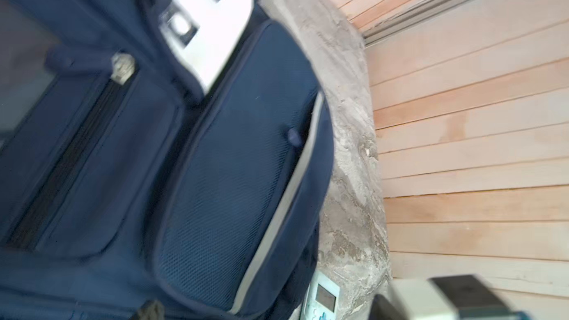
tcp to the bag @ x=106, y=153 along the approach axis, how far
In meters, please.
About 0.075 m, forward only.

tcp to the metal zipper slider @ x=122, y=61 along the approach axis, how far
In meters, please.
About 0.110 m, forward only.

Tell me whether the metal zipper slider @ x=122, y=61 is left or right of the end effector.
Left, that's it.

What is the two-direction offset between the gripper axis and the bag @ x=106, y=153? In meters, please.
Needs 0.085 m left and 0.019 m up to point at the bag @ x=106, y=153.

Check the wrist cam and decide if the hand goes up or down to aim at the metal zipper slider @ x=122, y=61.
It's up.

